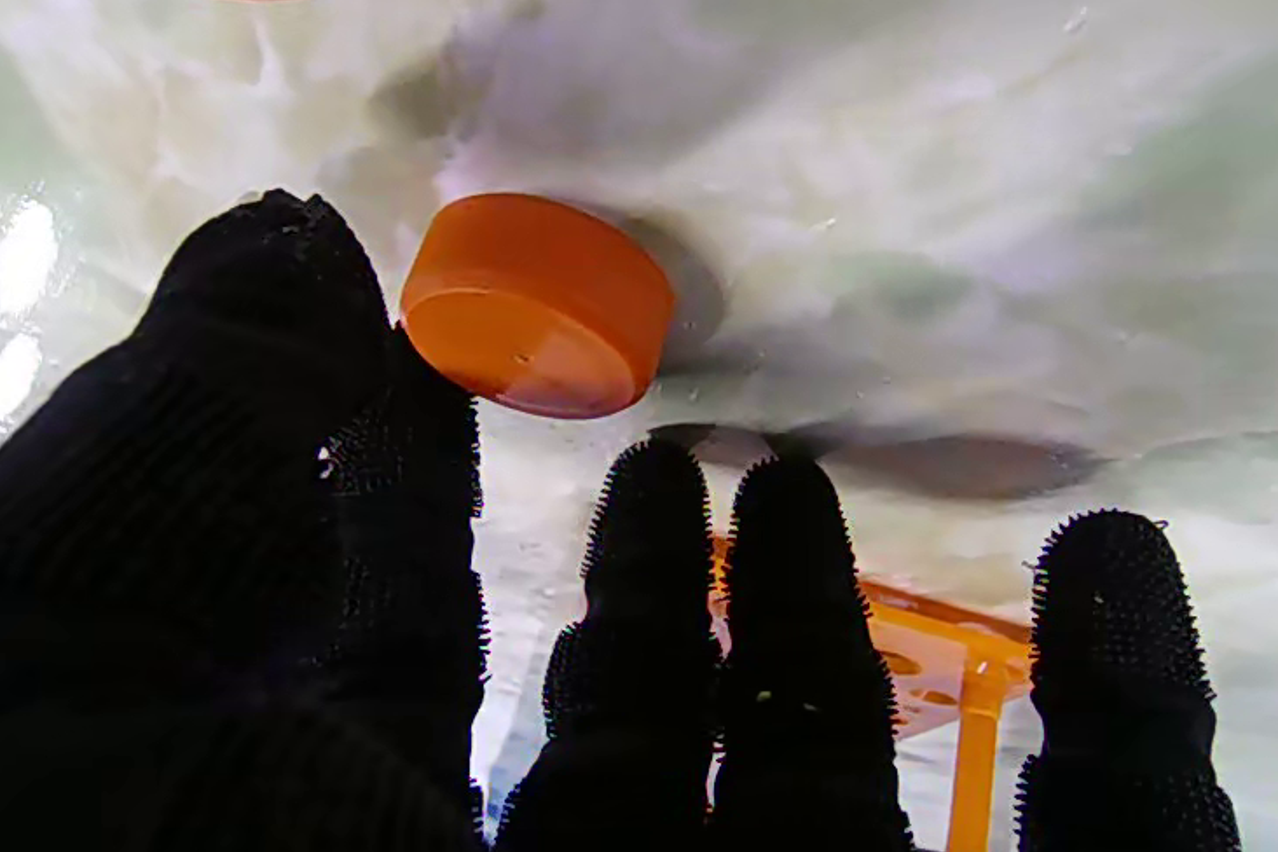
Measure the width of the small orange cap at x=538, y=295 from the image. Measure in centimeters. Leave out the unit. 3.3
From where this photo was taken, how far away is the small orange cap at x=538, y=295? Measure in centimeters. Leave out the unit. 11.2
